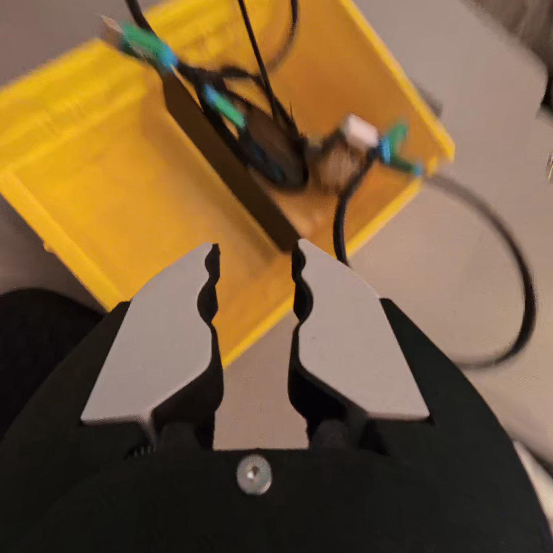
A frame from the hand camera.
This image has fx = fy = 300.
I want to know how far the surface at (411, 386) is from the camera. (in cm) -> 7.2 cm
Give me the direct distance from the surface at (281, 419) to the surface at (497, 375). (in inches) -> 12.3 in
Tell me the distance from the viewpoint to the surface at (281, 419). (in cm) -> 31.5 cm
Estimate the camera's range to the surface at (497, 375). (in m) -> 0.431 m
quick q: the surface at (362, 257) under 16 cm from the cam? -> no
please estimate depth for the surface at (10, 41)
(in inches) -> 9.8 in
